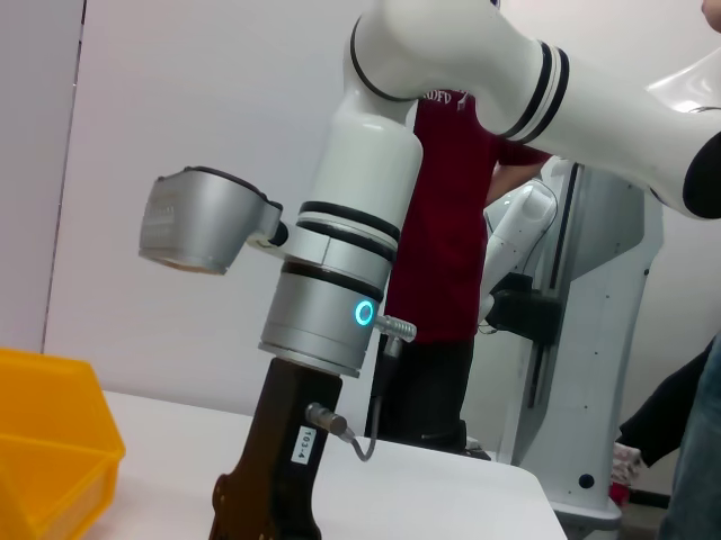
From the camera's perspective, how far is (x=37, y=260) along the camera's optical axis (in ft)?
2.673

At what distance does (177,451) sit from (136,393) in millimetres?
197

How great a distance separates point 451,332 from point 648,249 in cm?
104.3

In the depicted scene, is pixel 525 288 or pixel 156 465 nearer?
pixel 156 465

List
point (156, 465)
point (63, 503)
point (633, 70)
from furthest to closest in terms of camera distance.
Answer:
1. point (633, 70)
2. point (156, 465)
3. point (63, 503)

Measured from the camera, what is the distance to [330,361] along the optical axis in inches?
16.34

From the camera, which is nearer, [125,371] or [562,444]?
[125,371]

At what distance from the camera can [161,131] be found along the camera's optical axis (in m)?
0.815

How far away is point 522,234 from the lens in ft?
6.053

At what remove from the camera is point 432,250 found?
1129mm

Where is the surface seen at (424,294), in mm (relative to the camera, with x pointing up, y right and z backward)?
(-35, 119, -1150)

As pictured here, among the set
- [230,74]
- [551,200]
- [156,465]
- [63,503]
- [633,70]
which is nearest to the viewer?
[63,503]

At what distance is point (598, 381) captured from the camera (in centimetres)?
198.6

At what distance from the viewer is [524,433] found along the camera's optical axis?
6.735 feet

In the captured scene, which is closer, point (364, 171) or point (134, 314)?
point (364, 171)

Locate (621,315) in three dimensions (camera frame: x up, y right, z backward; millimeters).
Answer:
(-121, 765, -1972)

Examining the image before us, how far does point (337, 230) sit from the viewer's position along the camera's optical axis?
0.431 meters

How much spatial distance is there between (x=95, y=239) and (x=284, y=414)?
0.508 meters

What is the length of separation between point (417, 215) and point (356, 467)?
522 mm

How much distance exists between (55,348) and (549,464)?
5.184ft

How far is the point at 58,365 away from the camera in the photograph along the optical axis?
48.5 centimetres

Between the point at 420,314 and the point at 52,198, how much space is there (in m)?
0.600

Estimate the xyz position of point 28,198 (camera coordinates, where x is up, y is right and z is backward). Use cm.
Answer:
(8.4, -36.3, -77.7)
